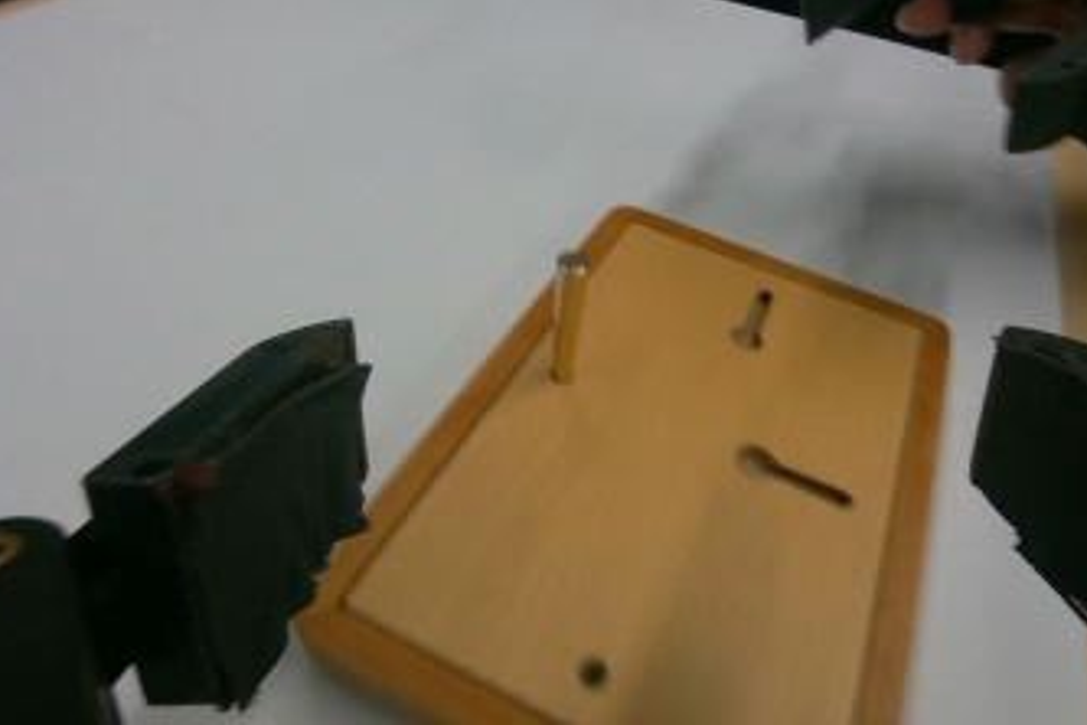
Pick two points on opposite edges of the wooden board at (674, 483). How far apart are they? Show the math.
True size: about 12.6 cm
Edge pixels: (419, 450), (924, 516)
Size in pixels = sqrt((924 - 419)^2 + (516 - 450)^2) = 509 px
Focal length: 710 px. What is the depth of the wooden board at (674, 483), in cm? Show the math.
Distance = focal length * true size / size in pixels = 710 * 12.6 / 509 = 17.6 cm
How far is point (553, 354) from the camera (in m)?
0.19
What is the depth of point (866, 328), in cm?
22.2
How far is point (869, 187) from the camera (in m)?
0.32
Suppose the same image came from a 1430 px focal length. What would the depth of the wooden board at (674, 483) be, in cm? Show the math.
Distance = focal length * true size / size in pixels = 1430 * 12.6 / 509 = 35.4 cm
